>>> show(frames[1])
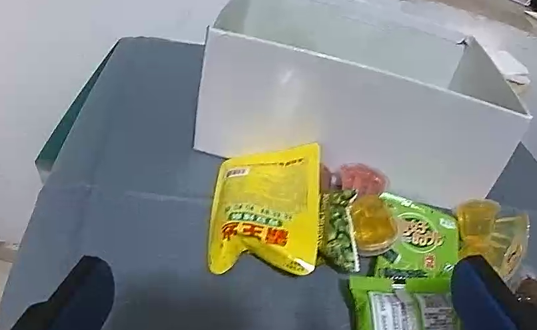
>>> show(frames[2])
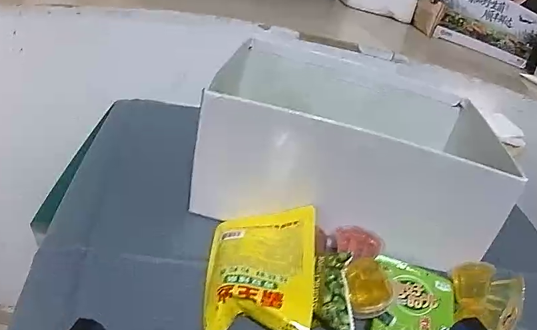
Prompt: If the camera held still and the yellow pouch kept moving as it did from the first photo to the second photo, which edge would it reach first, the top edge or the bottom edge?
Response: The bottom edge.

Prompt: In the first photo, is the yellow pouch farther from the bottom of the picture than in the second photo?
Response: Yes.

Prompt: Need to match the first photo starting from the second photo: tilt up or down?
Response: Down.

